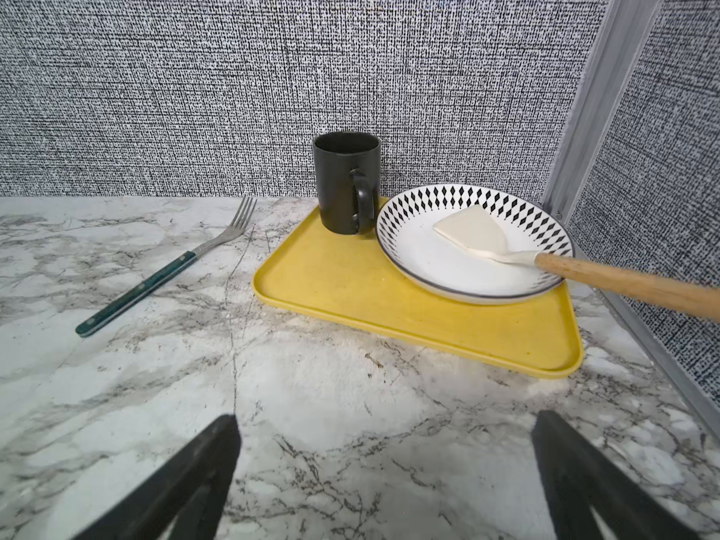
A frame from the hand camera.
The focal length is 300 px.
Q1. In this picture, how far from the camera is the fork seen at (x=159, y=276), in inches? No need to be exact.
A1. 12 in

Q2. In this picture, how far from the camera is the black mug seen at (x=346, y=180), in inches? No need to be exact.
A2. 13 in

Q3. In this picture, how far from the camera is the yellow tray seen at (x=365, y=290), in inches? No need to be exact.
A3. 12 in

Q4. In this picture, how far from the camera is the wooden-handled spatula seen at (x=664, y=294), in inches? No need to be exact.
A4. 8 in

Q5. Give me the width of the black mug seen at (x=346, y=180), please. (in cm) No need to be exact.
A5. 8 cm

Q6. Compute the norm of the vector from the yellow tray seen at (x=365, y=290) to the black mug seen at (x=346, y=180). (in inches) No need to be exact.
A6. 5 in

